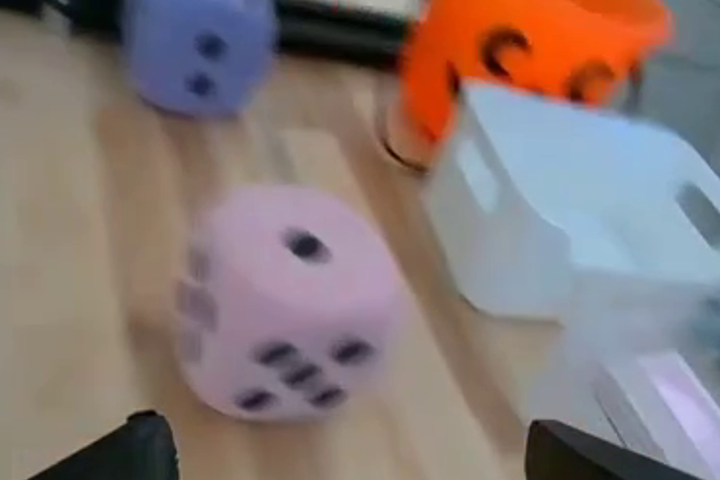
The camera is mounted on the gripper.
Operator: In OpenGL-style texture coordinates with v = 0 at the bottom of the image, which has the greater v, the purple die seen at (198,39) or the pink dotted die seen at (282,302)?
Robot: The purple die.
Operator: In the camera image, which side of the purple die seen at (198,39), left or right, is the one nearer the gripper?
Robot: Right.
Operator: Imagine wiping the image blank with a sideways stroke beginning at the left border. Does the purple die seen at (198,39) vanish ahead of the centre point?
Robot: Yes.
